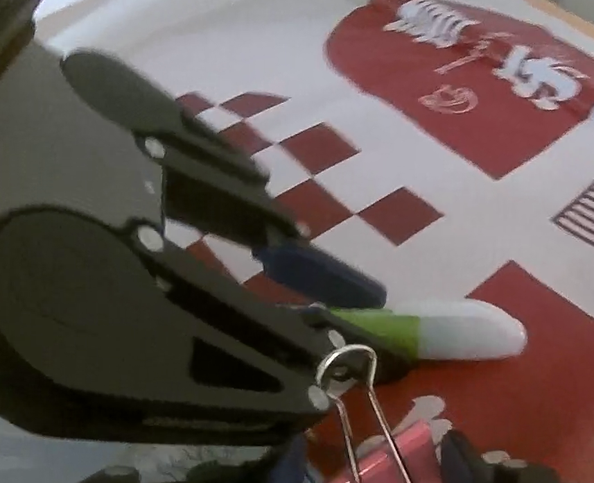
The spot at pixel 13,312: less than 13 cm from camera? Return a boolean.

true

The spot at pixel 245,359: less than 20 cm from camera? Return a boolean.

true

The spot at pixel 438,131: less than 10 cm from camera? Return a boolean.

false

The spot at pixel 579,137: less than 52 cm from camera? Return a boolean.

true

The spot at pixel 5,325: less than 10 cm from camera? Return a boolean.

true

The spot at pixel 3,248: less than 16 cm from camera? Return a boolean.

true

